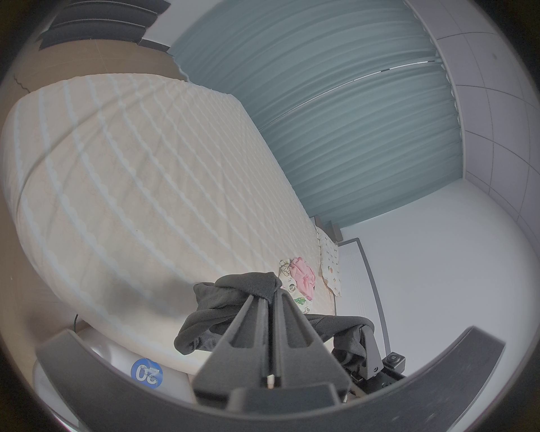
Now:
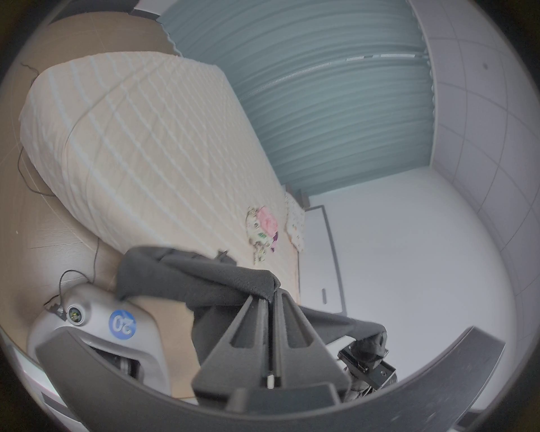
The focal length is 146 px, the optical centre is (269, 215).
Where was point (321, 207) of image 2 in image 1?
[356, 240]
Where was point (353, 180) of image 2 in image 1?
[388, 206]
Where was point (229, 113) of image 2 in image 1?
[249, 145]
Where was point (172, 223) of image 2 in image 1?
[174, 322]
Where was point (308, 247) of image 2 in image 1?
[345, 290]
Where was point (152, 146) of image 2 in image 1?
[137, 203]
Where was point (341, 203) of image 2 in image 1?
[378, 234]
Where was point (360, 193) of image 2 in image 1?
[397, 220]
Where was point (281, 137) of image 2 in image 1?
[307, 166]
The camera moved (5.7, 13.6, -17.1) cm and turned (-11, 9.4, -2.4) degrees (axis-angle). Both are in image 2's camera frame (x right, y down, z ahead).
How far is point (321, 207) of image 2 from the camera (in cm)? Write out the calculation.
Match in image 1: (356, 240)
Lens distortion: too large to triangulate
Depth by eye ≈ 205.3 cm
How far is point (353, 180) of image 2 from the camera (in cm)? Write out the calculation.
Match in image 1: (388, 206)
Lens distortion: too large to triangulate
Depth by eye ≈ 206.2 cm
